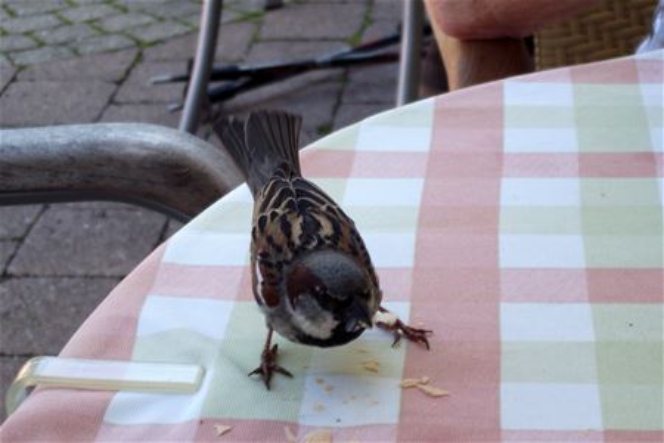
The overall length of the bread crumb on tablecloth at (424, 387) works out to 0.8 inches.
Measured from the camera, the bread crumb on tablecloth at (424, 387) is 26.3 inches away.
